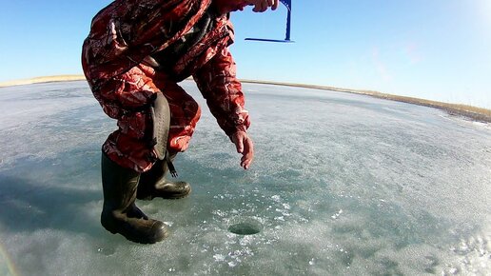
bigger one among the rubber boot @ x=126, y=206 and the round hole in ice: rubber boot
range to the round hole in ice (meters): 1.99
